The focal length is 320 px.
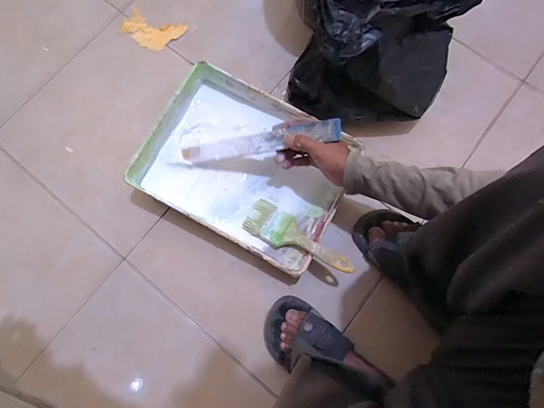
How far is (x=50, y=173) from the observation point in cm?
61.4

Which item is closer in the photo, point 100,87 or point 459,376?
point 459,376

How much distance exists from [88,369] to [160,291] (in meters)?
0.178

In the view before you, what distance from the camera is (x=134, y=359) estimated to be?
1.797ft

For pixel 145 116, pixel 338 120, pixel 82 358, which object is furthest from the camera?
pixel 145 116

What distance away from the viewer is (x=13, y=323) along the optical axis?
1.760ft

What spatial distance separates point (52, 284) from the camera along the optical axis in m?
0.570

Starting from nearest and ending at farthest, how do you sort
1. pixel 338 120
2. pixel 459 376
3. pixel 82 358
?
pixel 459 376 < pixel 338 120 < pixel 82 358

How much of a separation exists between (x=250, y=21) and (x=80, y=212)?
1.855ft

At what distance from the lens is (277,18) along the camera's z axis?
73.3 cm

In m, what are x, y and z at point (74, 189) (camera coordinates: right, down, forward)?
(-0.398, -0.029, 0.609)

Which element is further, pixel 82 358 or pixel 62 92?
pixel 62 92

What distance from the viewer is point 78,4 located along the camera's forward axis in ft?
2.364

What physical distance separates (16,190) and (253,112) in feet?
1.685

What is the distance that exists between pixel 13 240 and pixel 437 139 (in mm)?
875

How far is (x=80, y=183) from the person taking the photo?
61.5 cm

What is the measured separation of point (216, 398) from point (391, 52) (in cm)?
65.5

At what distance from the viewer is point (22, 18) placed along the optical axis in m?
0.710

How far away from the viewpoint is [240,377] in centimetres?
55.2

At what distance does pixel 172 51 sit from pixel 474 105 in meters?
0.655

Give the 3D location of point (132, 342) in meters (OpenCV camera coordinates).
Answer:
(-0.254, 0.250, 0.556)

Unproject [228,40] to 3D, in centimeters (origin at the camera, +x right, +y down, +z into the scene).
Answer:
(-10.4, -38.1, 73.2)

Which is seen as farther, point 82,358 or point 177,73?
point 177,73
